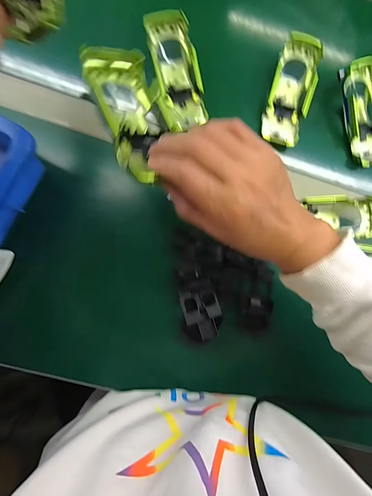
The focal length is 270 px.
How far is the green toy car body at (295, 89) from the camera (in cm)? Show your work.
Opposite edges: (308, 34), (276, 145)
True span ~ 16.0 cm
Span in the image = sqrt((308 - 276)**2 + (145 - 34)**2) = 116 px
Distance from the camera = focal length * true span / span in the image = 270 * 16.0 / 116 = 37.2 cm
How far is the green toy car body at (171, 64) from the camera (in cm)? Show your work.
Opposite edges: (163, 10), (184, 131)
True span ~ 16.1 cm
Span in the image = sqrt((184 - 163)**2 + (131 - 10)**2) = 123 px
Distance from the camera = focal length * true span / span in the image = 270 * 16.1 / 123 = 35.3 cm
